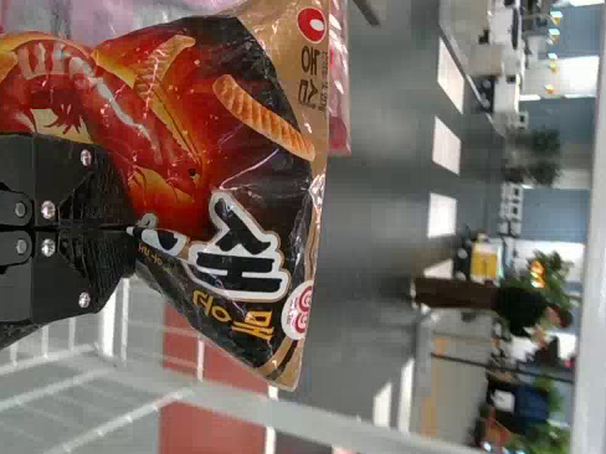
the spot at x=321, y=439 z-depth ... 32 cm
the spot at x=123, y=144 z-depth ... 18 cm
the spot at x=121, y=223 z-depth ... 17 cm
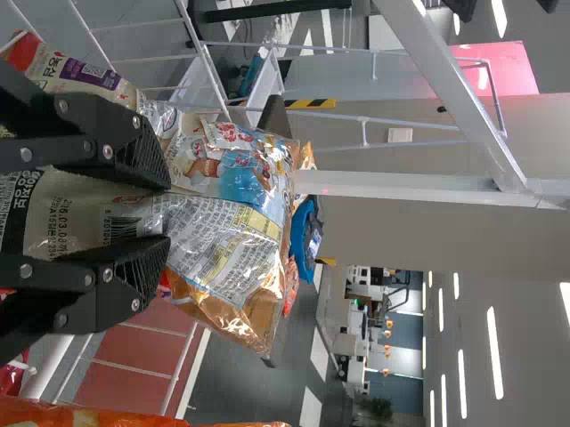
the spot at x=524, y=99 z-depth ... 174 cm
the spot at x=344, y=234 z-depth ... 197 cm
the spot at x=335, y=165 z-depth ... 170 cm
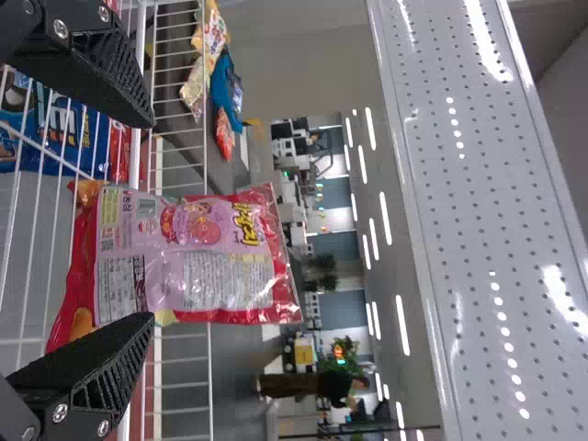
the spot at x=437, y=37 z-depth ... 49 cm
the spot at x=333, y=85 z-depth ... 223 cm
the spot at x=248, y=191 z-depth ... 46 cm
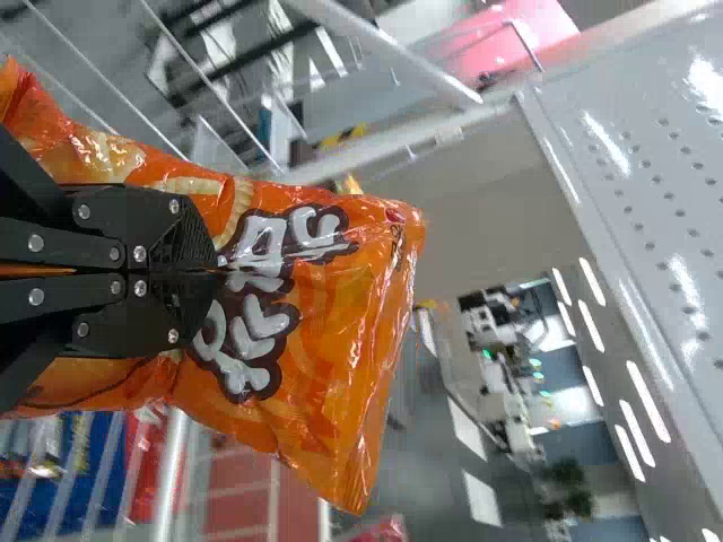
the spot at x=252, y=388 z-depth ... 17 cm
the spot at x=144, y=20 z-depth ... 212 cm
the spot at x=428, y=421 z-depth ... 489 cm
